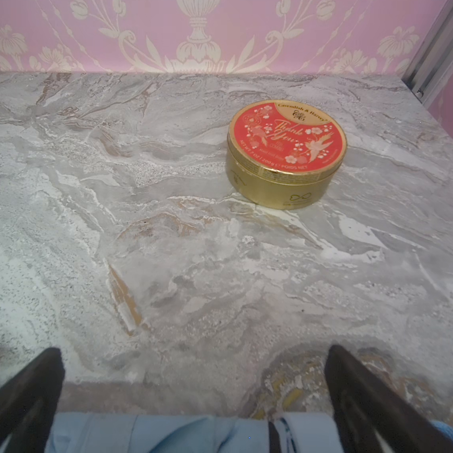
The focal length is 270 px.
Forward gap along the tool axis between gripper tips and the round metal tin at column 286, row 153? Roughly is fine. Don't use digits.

one hundred forty-eight millimetres

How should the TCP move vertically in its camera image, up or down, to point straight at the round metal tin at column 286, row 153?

up

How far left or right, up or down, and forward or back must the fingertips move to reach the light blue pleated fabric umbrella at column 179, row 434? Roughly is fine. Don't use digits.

left four millimetres; down thirty-six millimetres; back four millimetres

